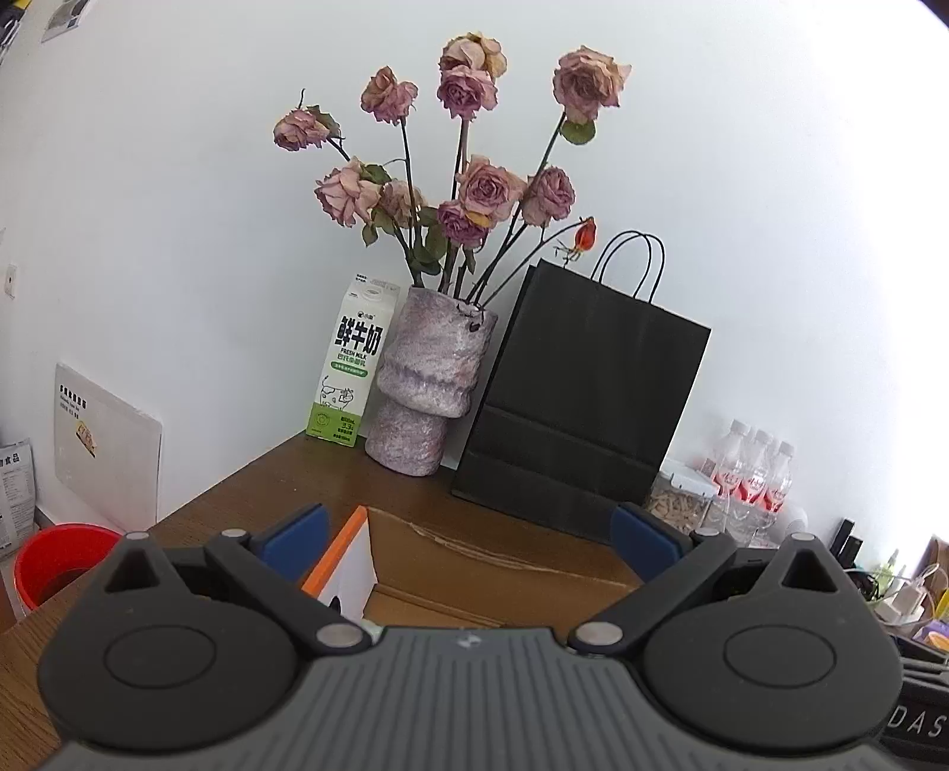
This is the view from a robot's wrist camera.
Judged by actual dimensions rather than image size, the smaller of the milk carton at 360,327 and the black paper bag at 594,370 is the milk carton.
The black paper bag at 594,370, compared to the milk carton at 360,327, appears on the right side in the image.
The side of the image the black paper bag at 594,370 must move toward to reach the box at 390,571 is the left.
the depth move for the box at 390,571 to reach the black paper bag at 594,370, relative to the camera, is farther
